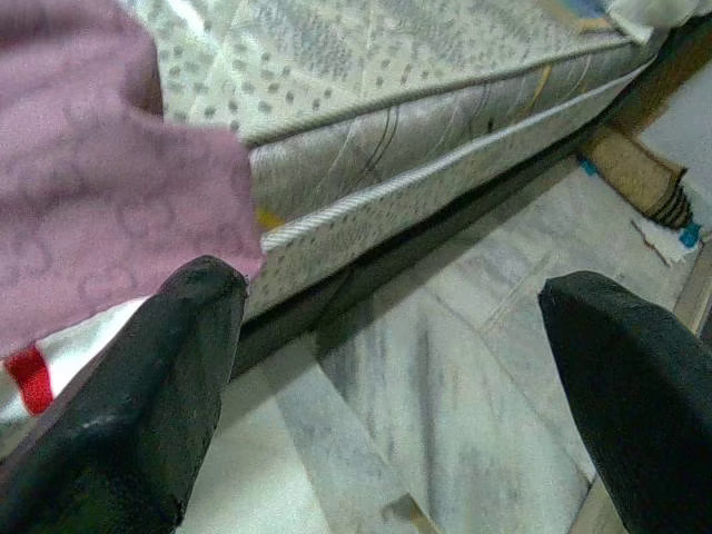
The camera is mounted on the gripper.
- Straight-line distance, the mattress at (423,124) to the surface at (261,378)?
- My estimate is 0.451 meters.
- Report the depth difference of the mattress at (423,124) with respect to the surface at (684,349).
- The gap is 0.318 meters.
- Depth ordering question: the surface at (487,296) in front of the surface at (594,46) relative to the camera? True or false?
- False.
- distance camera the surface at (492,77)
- Roughly 0.454 meters.
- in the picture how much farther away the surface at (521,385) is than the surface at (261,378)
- 0.178 meters more distance.
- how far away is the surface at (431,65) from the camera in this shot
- Approximately 0.400 meters.
